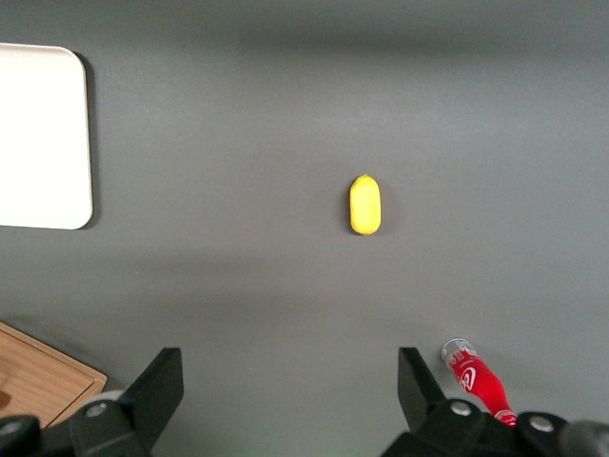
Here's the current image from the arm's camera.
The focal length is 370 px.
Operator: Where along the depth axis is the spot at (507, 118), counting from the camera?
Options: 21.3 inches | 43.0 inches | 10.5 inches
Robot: 21.3 inches
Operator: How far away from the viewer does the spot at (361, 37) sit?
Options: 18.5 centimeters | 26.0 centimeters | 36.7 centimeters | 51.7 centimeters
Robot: 51.7 centimeters
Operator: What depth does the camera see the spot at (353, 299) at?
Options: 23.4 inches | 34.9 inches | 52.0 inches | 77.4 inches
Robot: 23.4 inches
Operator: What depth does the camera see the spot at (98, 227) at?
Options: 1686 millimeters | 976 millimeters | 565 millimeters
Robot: 565 millimeters
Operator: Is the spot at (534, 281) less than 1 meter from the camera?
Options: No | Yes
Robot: Yes
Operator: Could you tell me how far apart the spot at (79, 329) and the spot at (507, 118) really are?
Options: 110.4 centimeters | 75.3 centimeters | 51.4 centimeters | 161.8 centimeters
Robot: 75.3 centimeters
